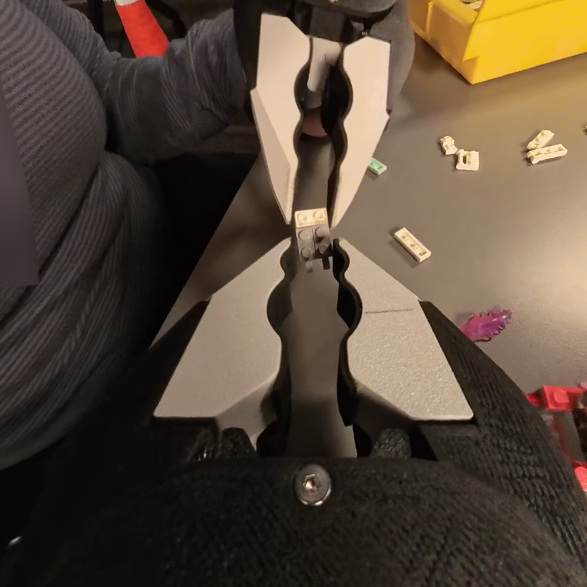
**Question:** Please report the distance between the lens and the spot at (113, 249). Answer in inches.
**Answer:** approximately 10.1 in

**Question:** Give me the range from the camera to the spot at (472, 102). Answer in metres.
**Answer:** approximately 0.234 m

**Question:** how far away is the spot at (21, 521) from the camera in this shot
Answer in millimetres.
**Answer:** approximately 293 mm

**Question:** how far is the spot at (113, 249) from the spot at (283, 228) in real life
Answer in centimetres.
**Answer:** approximately 14.4 cm

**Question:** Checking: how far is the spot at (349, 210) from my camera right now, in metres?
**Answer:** approximately 0.207 m

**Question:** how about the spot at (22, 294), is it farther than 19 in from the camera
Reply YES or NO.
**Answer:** NO

